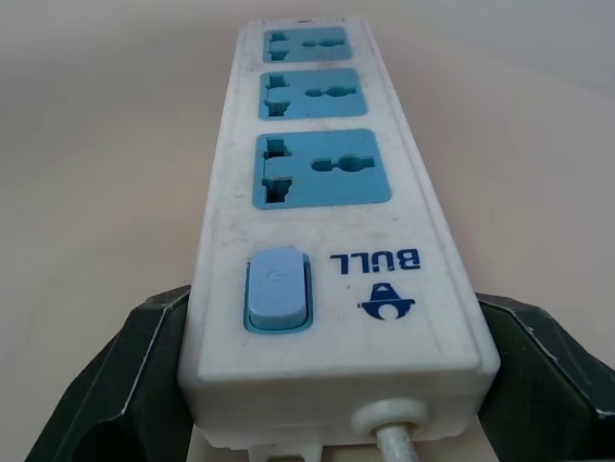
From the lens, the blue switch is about 3.0 inches away.
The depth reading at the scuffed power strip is 2.9 inches.
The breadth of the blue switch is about 0.4 inches.
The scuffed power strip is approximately 2.1 inches in width.
